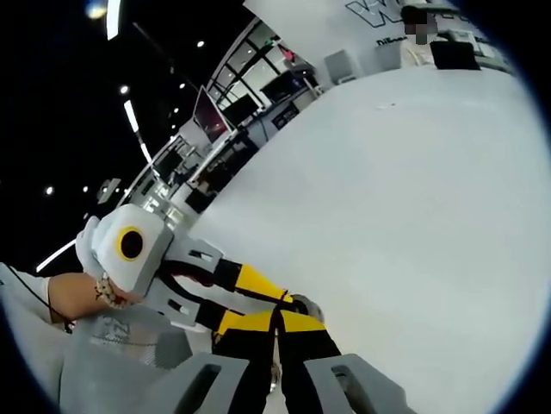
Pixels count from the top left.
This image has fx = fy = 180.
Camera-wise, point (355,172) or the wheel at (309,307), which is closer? the wheel at (309,307)
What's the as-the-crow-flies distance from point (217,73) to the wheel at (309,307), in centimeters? approximately 433.5 cm
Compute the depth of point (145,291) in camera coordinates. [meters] approximately 0.122 m
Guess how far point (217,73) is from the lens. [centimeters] approximately 278.4 cm
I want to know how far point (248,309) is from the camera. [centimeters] approximately 18.5 cm
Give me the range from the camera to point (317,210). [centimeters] approximately 22.4 cm
